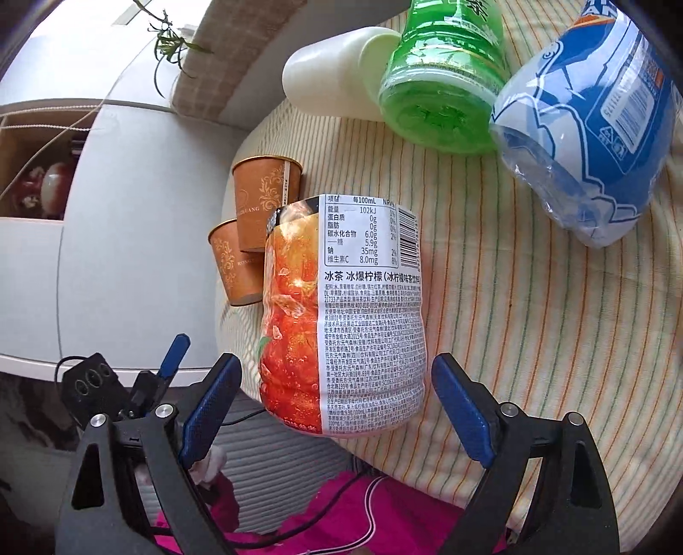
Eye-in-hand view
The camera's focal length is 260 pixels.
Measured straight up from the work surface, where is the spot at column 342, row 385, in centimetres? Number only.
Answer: 6.5
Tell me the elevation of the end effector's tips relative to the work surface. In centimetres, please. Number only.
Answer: 3.9
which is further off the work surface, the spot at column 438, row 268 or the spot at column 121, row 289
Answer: spot at column 121, row 289
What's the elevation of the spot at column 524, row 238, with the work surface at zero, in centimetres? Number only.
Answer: 0.0
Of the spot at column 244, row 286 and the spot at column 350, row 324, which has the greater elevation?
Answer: spot at column 350, row 324
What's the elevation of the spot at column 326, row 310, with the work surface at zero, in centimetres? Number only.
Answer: 6.8
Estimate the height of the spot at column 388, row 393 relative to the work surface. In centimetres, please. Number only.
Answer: 5.0
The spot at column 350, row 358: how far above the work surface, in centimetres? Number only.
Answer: 6.2
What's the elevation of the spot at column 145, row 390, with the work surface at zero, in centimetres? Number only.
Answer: 13.5
